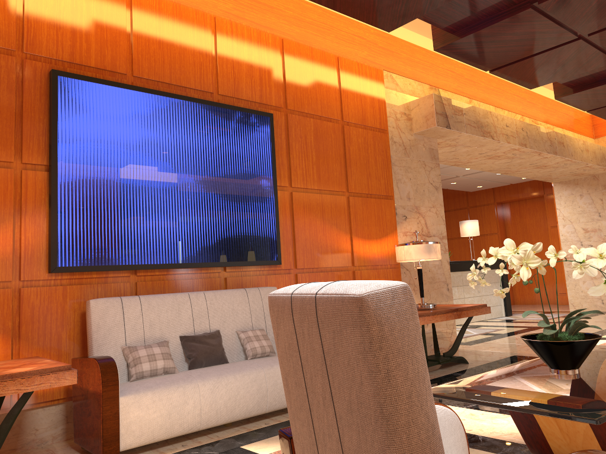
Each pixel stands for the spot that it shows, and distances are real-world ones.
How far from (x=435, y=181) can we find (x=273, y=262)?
299 cm

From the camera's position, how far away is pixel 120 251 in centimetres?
389

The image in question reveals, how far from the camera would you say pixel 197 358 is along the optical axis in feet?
12.2

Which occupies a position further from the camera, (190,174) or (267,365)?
(190,174)

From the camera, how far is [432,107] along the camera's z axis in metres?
6.47

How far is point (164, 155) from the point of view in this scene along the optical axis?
424cm

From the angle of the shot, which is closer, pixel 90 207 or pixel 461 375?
pixel 90 207

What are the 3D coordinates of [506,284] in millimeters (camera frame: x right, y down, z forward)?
(4124, 1592, 10608)

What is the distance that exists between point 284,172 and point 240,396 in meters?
2.25

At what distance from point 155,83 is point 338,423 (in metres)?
3.83

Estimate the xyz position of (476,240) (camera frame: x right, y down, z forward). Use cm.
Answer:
(469, 94, 1417)

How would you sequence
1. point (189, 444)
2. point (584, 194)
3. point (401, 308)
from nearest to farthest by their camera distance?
point (401, 308) → point (189, 444) → point (584, 194)

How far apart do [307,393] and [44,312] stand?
2922mm

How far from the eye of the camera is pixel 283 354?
1.34m

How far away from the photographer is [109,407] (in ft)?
9.87

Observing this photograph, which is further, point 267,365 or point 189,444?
point 267,365

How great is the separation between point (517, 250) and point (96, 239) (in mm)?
2826

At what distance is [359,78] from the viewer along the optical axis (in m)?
6.07

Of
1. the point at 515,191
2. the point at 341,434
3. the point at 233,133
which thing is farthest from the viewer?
the point at 515,191

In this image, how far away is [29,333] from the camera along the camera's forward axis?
3461 millimetres

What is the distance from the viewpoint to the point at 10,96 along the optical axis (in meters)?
3.60

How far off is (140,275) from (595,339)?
10.1 ft

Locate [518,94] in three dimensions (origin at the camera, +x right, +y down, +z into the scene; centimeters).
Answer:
(360, -186, 877)
